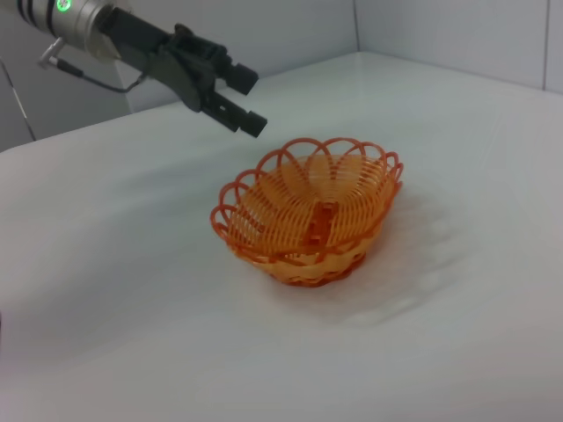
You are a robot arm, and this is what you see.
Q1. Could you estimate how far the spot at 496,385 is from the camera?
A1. About 251 millimetres

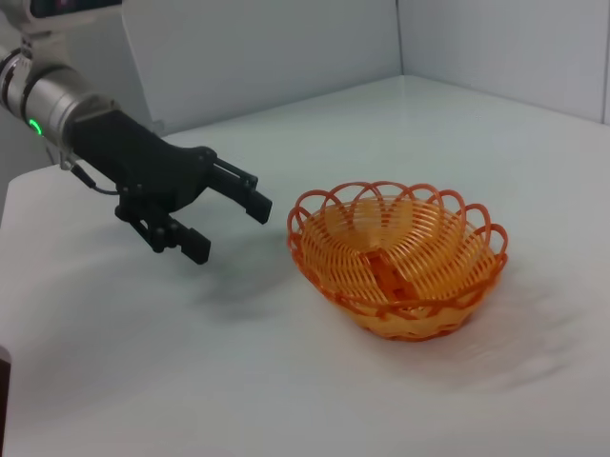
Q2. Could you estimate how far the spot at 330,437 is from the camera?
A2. About 282 millimetres

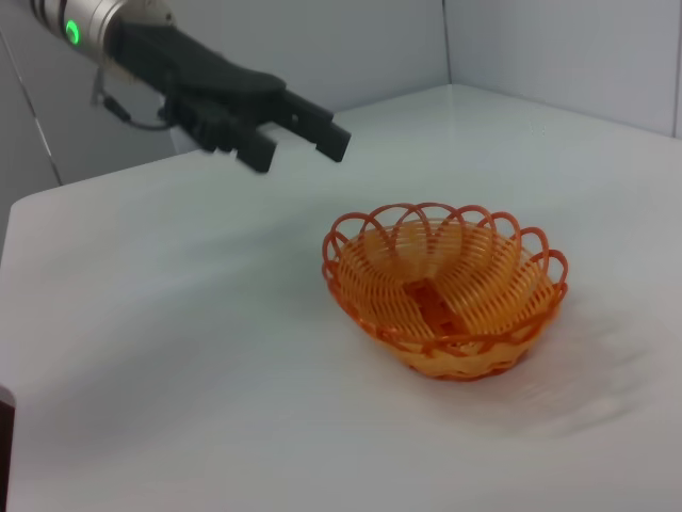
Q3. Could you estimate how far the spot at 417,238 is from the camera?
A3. About 442 millimetres

